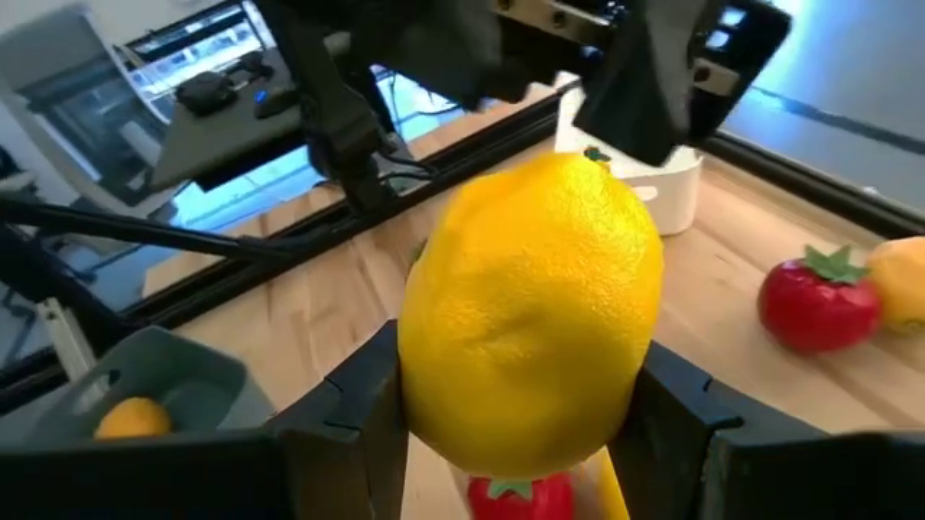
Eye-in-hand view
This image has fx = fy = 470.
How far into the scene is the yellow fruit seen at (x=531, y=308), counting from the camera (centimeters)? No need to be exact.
7 cm

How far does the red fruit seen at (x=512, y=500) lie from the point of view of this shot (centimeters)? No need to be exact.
27 cm

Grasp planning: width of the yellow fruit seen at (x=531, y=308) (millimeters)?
43 mm

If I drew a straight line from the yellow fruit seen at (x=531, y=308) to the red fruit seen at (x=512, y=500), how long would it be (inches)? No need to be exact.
9 in

